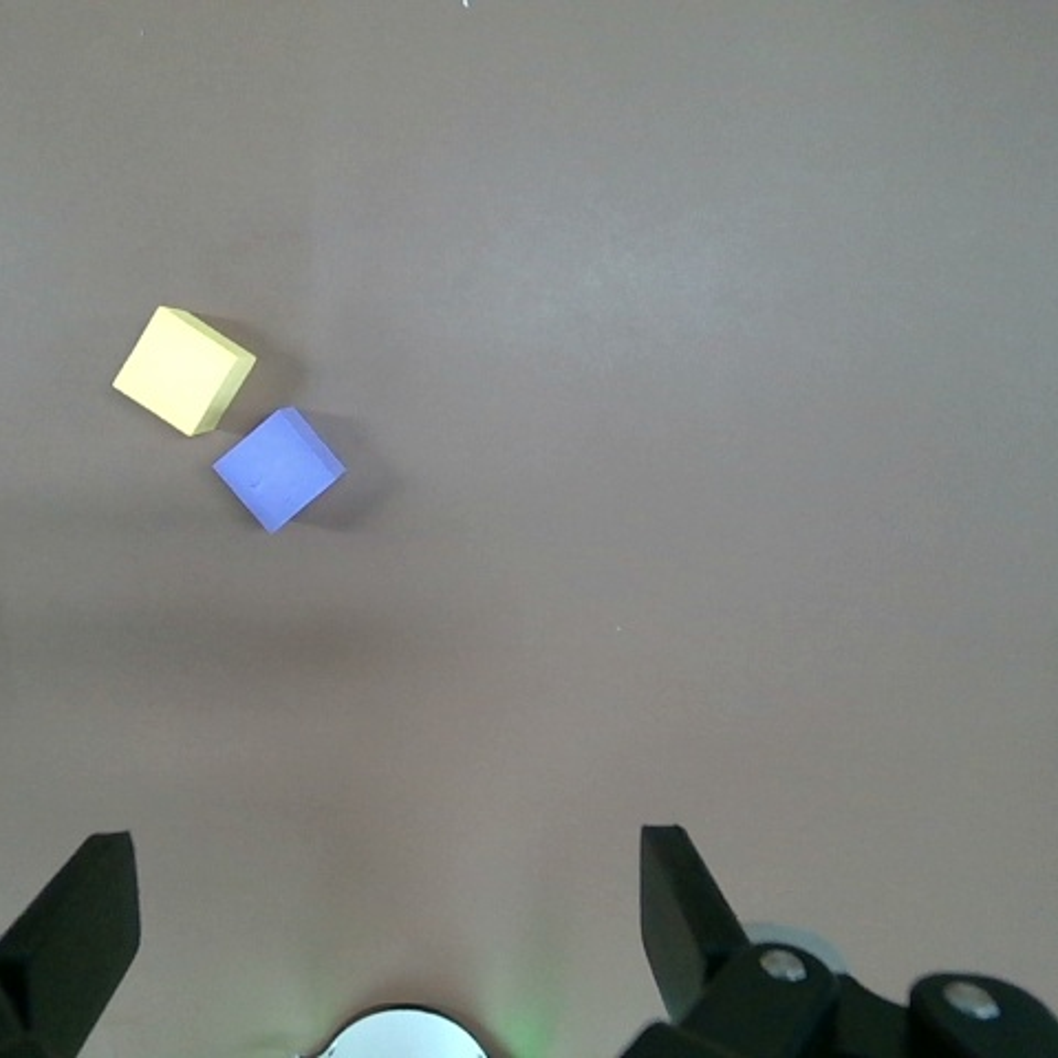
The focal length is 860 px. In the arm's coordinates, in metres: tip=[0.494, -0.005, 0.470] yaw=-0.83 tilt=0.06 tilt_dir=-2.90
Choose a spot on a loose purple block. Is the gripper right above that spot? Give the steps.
Loose purple block: at (276, 470)
Where the gripper would land: (444, 503)
Offset right in the picture ≈ -0.110 m
Offset up in the picture ≈ 0.033 m
Picture right, in the arm's axes = (cos(yaw), sin(yaw)) = (cos(-0.83), sin(-0.83)) = (0.675, -0.738)
Picture up, in the arm's axes = (-sin(yaw), cos(yaw)) = (0.738, 0.675)
Move = offset right · picture right + offset up · picture up = -0.110 · (0.675, -0.738) + 0.033 · (0.738, 0.675) = (-0.050, 0.103) m
Goal = tip + move = (0.494, -0.005) + (-0.050, 0.103) = (0.444, 0.098) m
Length of the move = √((-0.050)² + 0.103²) = 0.114 m
Lined up (within 0.02 m)? 0.114 ≥ 0.02, so no
